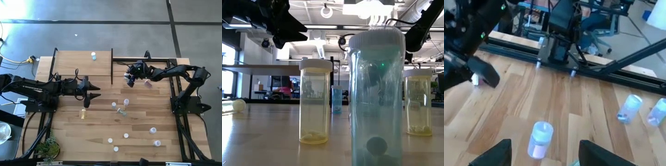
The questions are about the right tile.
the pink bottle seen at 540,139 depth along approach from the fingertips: 19.2 centimetres
